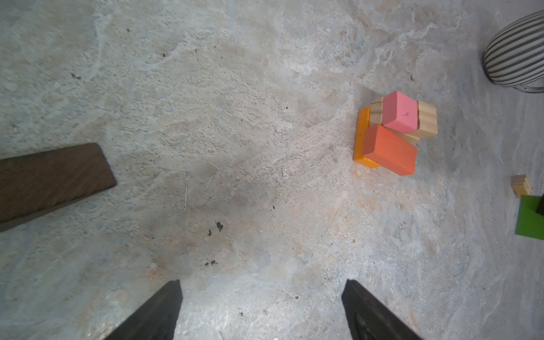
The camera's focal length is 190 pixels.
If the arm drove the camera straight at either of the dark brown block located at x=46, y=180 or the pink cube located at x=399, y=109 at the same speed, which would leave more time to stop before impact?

the pink cube

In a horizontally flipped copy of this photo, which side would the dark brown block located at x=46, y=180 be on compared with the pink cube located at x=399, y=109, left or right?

right

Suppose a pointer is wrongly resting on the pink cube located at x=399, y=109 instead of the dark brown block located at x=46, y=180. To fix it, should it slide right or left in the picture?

left

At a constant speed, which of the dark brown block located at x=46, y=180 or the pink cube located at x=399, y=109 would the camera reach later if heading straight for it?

the pink cube

